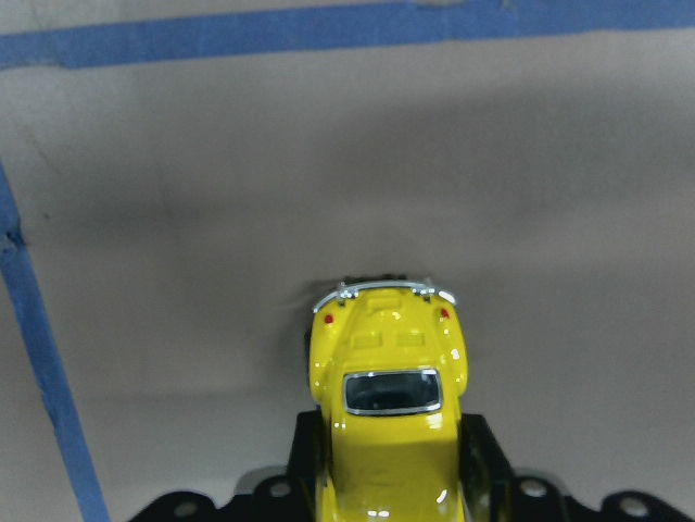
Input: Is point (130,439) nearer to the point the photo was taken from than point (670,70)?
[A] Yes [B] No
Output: B
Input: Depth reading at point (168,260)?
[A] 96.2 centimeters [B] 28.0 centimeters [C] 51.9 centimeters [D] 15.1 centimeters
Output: D
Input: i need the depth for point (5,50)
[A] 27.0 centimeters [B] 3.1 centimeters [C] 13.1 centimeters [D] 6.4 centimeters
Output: C
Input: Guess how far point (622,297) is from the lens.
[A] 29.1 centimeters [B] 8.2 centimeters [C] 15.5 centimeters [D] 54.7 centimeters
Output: C
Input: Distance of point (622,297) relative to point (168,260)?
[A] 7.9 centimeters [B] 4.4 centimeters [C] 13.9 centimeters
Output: C
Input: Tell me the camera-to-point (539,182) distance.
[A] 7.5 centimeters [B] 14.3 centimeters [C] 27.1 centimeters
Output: B
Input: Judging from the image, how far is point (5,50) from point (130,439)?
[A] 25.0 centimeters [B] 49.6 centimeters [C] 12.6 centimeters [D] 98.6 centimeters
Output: C
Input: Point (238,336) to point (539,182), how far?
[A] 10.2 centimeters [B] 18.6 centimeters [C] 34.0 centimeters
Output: A
